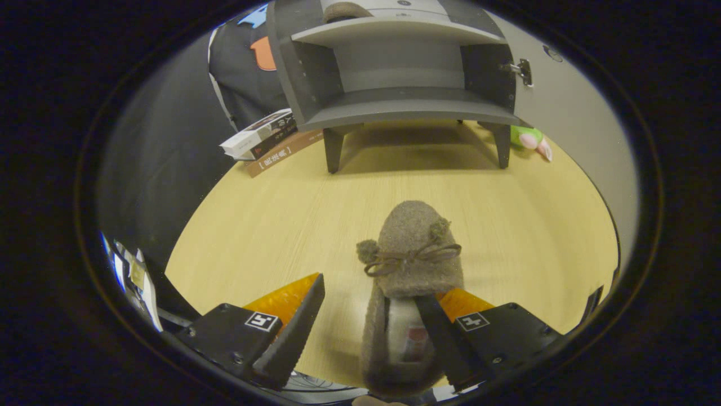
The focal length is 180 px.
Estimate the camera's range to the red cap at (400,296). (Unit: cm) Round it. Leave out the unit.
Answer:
Not found.
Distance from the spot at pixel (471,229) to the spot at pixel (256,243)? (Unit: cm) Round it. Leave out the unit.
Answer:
31
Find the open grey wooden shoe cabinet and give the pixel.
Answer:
(394,107)
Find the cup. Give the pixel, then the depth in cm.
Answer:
Not in frame.
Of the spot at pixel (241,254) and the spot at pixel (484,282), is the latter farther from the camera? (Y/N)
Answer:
N.
